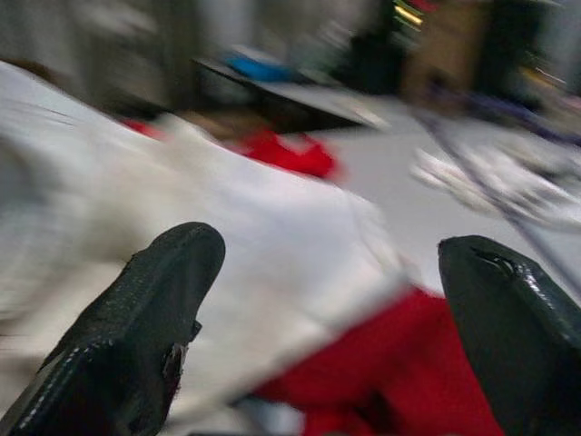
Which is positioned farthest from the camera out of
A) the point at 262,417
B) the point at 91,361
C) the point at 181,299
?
the point at 262,417

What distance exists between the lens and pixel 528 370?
6.6 centimetres

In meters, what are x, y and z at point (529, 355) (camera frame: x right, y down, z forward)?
(0.042, 0.024, 0.066)

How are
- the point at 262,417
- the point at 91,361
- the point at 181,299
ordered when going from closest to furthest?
1. the point at 91,361
2. the point at 181,299
3. the point at 262,417

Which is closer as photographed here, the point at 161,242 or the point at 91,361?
the point at 91,361

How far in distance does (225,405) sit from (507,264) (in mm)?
136

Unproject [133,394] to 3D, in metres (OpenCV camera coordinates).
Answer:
(-0.028, 0.030, 0.064)

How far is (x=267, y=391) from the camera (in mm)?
169

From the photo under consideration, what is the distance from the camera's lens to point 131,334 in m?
0.061

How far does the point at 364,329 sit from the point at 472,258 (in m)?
0.110

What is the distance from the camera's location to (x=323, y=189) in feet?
0.685

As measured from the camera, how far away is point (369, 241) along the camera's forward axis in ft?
0.684

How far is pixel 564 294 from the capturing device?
0.223 feet

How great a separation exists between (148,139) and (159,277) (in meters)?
0.175

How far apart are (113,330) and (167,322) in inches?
0.52

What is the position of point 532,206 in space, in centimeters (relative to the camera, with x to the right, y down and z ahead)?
(36.0, -2.1, 56.1)

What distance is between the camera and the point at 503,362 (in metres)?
0.073

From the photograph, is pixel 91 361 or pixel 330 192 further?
pixel 330 192

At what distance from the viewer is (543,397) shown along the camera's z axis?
6.3cm

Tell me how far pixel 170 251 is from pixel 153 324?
1.8 cm

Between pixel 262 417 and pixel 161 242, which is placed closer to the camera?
pixel 161 242

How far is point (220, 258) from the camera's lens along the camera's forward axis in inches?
4.20
